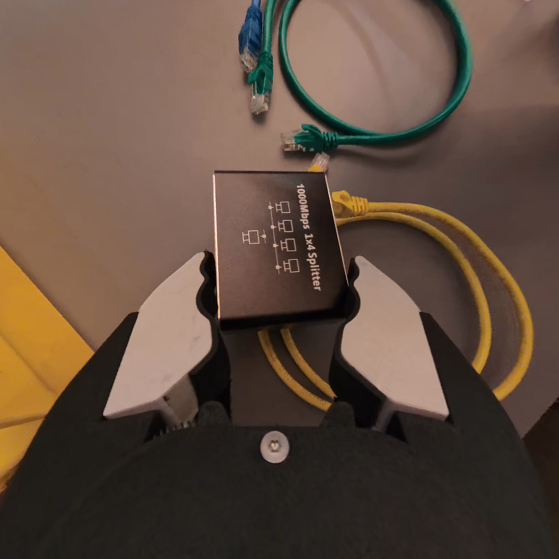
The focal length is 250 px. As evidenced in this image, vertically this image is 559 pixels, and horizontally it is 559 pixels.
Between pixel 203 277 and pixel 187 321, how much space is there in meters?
0.026

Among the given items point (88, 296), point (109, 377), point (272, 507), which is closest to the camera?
point (272, 507)

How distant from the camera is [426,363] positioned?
0.071m

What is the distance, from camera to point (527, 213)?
187 mm

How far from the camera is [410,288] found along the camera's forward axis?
0.177 m

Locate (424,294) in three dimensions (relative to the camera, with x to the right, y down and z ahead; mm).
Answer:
(103, 10, 177)

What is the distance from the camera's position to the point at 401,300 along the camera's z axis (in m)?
0.093

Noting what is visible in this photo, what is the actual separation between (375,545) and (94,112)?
0.248 meters

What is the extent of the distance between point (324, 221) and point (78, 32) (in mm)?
223

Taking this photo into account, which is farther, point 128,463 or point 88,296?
point 88,296

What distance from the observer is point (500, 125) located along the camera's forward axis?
190mm

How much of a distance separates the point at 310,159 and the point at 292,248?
0.304 ft

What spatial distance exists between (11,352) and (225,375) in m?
0.096

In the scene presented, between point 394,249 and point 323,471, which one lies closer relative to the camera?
point 323,471

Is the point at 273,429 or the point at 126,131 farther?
the point at 126,131

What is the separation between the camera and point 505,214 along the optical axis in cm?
18.5

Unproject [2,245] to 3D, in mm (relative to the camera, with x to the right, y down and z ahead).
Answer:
(-175, -22, 159)

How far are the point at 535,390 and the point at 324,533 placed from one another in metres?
0.224

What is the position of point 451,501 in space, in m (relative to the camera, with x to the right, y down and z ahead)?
(0.029, 0.038, 0.044)

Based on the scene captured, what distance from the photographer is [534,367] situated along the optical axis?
0.584 feet

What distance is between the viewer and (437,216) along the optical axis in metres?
0.169

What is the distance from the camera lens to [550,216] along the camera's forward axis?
0.187 meters

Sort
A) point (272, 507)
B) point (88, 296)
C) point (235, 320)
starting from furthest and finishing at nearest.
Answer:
point (88, 296)
point (235, 320)
point (272, 507)
